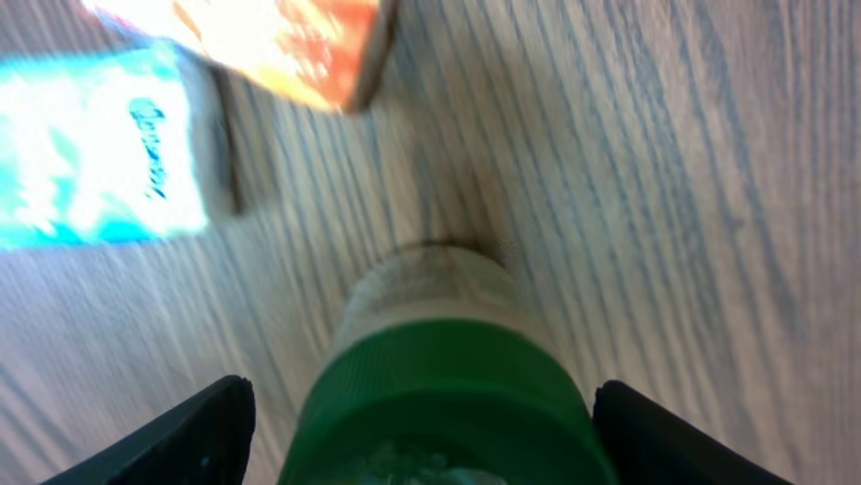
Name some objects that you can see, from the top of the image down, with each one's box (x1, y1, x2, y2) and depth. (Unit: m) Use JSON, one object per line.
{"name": "orange packet", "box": [83, 0, 397, 110], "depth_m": 0.111}
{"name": "light blue packet", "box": [0, 44, 233, 251], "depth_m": 0.117}

